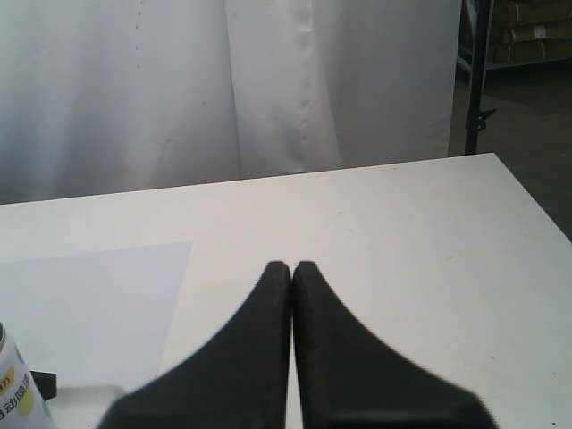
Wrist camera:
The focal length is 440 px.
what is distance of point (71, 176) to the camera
85.1 cm.
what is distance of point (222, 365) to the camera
6.8 cm.
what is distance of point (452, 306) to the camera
42.3 cm.
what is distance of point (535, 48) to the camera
320.6 cm.
